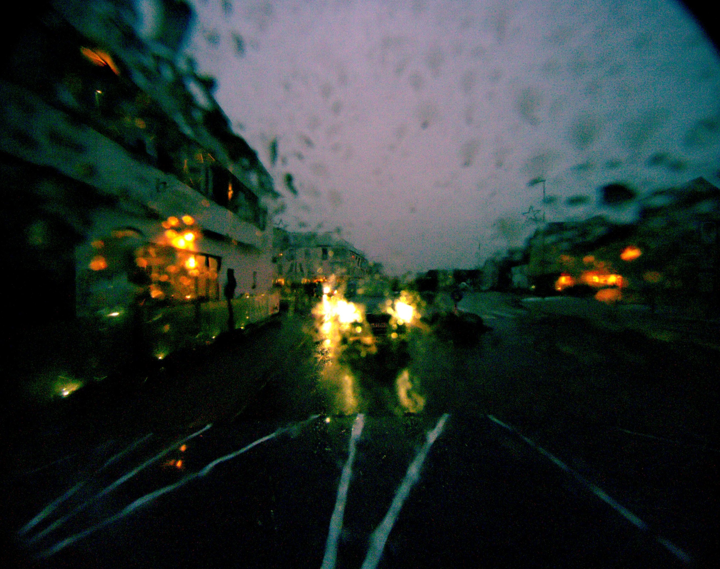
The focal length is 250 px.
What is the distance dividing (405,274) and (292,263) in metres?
24.2

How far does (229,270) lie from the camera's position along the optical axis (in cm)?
1095

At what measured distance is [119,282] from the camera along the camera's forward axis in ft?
18.8

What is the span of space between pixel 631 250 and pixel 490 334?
3294cm

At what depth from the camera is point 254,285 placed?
45.1ft

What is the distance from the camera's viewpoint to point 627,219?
3069cm

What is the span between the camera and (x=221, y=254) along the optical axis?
10265 millimetres

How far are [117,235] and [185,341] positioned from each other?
3.26 meters

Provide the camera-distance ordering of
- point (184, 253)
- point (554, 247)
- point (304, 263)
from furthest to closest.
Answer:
point (304, 263) → point (554, 247) → point (184, 253)

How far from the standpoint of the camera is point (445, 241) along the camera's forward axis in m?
7.77

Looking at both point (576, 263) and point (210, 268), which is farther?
point (576, 263)

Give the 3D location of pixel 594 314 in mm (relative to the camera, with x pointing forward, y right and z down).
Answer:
(10882, 10026, 1187)

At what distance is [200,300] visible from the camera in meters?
9.81

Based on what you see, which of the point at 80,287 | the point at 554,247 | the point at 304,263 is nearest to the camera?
the point at 80,287

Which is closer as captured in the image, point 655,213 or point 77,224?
point 77,224

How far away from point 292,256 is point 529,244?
2072 inches

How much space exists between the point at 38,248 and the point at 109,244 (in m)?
0.99

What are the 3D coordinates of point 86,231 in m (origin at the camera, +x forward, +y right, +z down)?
(5.03, -5.47, -1.12)

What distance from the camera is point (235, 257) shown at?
1158 cm

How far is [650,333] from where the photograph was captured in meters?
6.65

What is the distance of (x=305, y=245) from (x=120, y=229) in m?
49.2

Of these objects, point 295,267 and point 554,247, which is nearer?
point 554,247

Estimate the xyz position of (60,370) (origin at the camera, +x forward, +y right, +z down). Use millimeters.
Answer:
(2807, -3341, 921)
